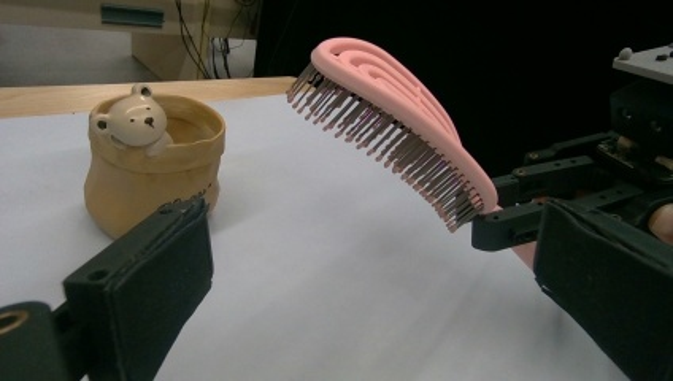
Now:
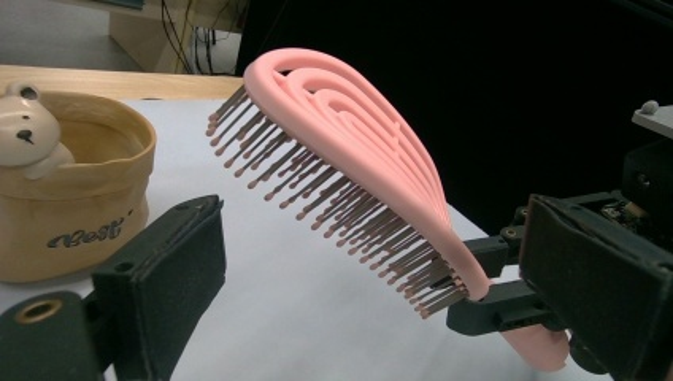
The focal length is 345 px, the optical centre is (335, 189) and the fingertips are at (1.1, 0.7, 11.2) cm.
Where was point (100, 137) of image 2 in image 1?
[178, 129]
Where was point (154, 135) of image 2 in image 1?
[223, 122]
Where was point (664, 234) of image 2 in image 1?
[648, 157]
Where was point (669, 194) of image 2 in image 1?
[646, 123]
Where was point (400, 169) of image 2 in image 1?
[428, 116]
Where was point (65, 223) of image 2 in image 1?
[169, 192]
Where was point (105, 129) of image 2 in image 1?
[181, 122]
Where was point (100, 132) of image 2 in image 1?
[178, 125]
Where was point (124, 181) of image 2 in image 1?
[207, 158]
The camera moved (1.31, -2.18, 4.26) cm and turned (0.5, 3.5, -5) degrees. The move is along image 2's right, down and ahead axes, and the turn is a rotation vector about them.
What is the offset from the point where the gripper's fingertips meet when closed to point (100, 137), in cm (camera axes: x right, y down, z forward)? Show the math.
Same point in image 1: (178, 129)
Lens distortion: small
Corrected for the turn = (178, 129) rotated by (-0.5, -3.5, 5) degrees = (158, 116)
Shift in x = 158 − 100 = 58 px
Pixels from centre = 158 − 335 = -177 px
Depth = (focal length × move right − pixels from centre × move ahead) ÷ shift = (345 × 1.31 − (-177) × 4.26) ÷ 58 = (451.95 − (-754.02)) ÷ 58 = 1205.97 ÷ 58 = 20.8 cm
Right of the camera ≈ -14.3 cm
Down from the camera ≈ -3.2 cm
From the fingertips = (right, down, depth) − fingertips = (-14.3, -3.2, 20.8) − (1.1, 0.7, 11.2) = (-15.4, -3.9, 9.6) cm
Would the fingertips close on that exact spot? no
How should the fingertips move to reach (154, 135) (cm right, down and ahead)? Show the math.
Same point in image 1: (223, 122)
Lens distortion: small
Corrected for the turn = (223, 122) rotated by (-0.5, -3.5, 5) degrees = (206, 113)
Shift in x = 206 − 154 = 52 px
Pixels from centre = 206 − 335 = -129 px
Depth = (focal length × move right − pixels from centre × move ahead) ÷ shift = (345 × 1.31 − (-129) × 4.26) ÷ 52 = (451.95 − (-549.54)) ÷ 52 = 1001.49 ÷ 52 = 19.3 cm
Right of the camera = (x − centre x) × depth ÷ focal length = (154 − 335) × 19.3 ÷ 345 = -10.1 cm
Down from the camera = (y − centre y) × depth ÷ focal length = (135 − 189) × 19.3 ÷ 345 = -3.0 cm
From the fingertips = (right, down, depth) − fingertips = (-10.1, -3.0, 19.3) − (1.1, 0.7, 11.2) = (-11.2, -3.7, 8.1) cm
Would the fingertips close on that exact spot? no
